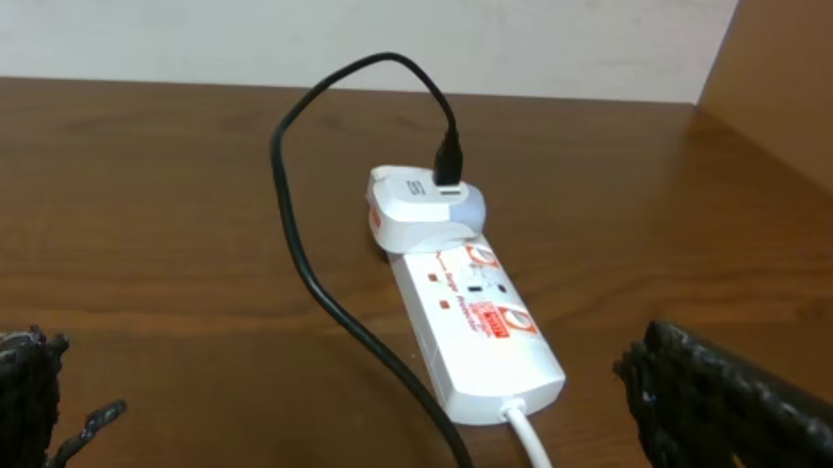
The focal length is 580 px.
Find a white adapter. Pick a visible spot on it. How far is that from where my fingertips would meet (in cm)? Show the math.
Where the fingertips would meet: at (330, 384), depth ~ 9.5 cm
White adapter: at (497, 371), depth ~ 28.3 cm
Ahead = object depth - fingertip depth = 28.3 - 9.5 = 18.8 cm
Right of the fingertips ~ 8.2 cm
Down from the fingertips ~ 6.3 cm
Distance = sqrt(ahead**2 + right**2 + down**2) = sqrt(18.8**2 + 8.2**2 + 6.3**2) = 21.5 cm
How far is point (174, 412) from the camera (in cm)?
27.4
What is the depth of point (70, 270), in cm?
35.1
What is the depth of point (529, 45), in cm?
64.0
